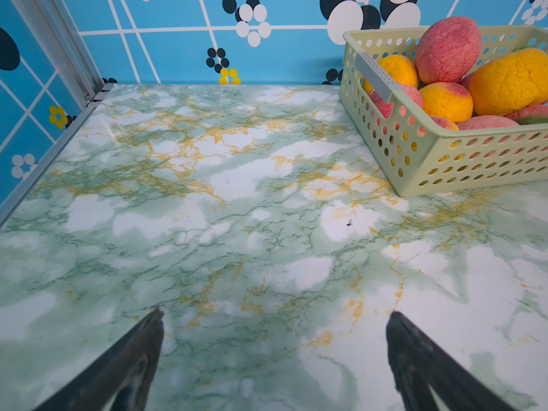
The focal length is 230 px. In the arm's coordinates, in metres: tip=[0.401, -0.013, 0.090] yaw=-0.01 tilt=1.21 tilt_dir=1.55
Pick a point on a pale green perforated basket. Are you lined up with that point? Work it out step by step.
Pale green perforated basket: pixel (500, 156)
Spot straight below the gripper: (267, 359)
Offset right in the picture ≈ 0.210 m
Offset up in the picture ≈ 0.137 m
Picture right, in the arm's axes = (cos(yaw), sin(yaw)) = (cos(-0.01), sin(-0.01)) = (1.000, -0.010)
Picture up, in the arm's axes = (-sin(yaw), cos(yaw)) = (0.010, 1.000)
Move = offset right × picture right + offset up × picture up = 0.210 × (1.000, -0.010) + 0.137 × (0.010, 1.000) = (0.211, 0.135) m
Goal = tip + move = (0.401, -0.013) + (0.211, 0.135) = (0.612, 0.122) m
Distance to move = √(0.211² + 0.135²) = 0.250 m
Lined up (within 0.02 m)? 0.250 ≥ 0.02, so no
